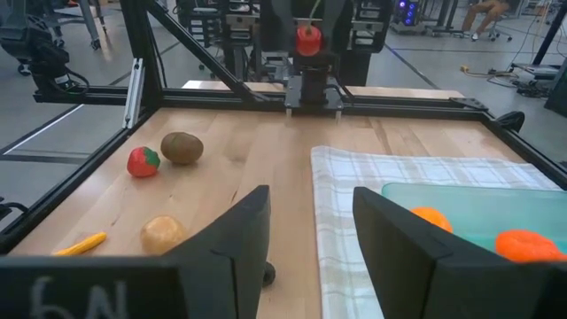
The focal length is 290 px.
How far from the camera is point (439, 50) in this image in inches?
173.94

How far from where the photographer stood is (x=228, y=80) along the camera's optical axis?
0.610 m

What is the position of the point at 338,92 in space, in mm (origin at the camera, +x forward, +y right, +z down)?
(637, 126, -143)

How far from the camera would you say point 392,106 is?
63.5cm

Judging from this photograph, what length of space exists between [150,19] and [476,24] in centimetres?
575.8

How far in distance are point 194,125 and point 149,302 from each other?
57.0 cm

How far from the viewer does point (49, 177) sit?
1.697 m

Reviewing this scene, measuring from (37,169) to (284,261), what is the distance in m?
2.103

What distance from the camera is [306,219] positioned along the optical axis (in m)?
0.366

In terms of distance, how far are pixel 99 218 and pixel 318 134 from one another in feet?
1.247

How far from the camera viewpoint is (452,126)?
1.953 feet

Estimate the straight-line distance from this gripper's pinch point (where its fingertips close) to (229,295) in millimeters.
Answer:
54

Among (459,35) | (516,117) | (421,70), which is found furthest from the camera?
(459,35)

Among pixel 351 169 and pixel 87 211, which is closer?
pixel 87 211

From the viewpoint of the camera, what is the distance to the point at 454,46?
457.0 cm

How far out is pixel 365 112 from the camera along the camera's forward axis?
0.625 metres

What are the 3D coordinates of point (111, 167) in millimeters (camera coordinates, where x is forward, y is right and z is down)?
(451, -271, 17)

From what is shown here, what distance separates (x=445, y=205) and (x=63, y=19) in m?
5.056

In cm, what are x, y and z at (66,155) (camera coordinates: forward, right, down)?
(189.0, -144.1, -0.9)

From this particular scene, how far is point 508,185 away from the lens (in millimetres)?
421

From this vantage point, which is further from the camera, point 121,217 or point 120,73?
point 120,73

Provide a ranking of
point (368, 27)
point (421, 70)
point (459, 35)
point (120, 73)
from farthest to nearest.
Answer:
point (459, 35) > point (421, 70) > point (120, 73) > point (368, 27)

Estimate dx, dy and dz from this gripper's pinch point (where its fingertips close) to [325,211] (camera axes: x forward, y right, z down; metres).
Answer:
(0.259, 0.045, 0.051)

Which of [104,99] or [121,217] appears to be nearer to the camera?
[121,217]

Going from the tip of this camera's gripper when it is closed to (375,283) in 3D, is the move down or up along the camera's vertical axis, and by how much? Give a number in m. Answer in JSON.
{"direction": "down", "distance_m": 0.021}

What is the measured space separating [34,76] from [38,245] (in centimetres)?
47.5

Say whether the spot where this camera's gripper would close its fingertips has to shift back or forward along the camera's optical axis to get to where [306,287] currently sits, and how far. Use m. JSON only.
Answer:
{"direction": "forward", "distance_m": 0.181}
